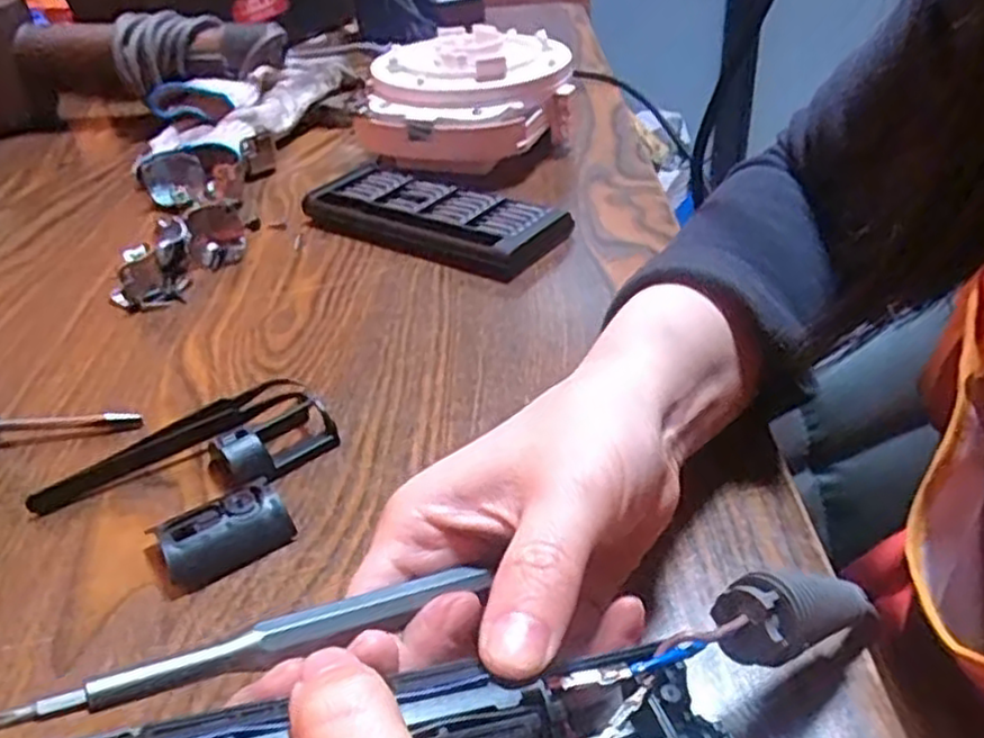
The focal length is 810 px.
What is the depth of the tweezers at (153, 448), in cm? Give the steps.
Edges: (25, 505), (310, 395)
Actual span across the line of sight ~ 12.4 cm
Span in the image = sqrt((310 - 25)**2 + (505 - 395)**2) = 305 px
Depth = focal length * actual span / span in the image = 810 * 12.4 / 305 = 32.9 cm
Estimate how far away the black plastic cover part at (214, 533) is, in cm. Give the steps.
Edges: (154, 569), (286, 508)
Actual span across the line of sight ~ 5.1 cm
Span in the image = sqrt((286 - 154)**2 + (569 - 508)**2) = 145 px
Depth = focal length * actual span / span in the image = 810 * 5.1 / 145 = 28.5 cm
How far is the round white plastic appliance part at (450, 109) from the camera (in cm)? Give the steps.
Edges: (353, 120), (569, 119)
Actual span across the line of sight ~ 15.0 cm
Span in the image = sqrt((569 - 353)**2 + (120 - 119)**2) = 216 px
Depth = focal length * actual span / span in the image = 810 * 15.0 / 216 = 56.2 cm
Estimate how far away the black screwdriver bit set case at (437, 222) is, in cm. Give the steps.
Edges: (312, 190), (550, 250)
Actual span across the line of sight ~ 14.6 cm
Span in the image = sqrt((550 - 312)**2 + (250 - 190)**2) = 245 px
Depth = focal length * actual span / span in the image = 810 * 14.6 / 245 = 48.3 cm
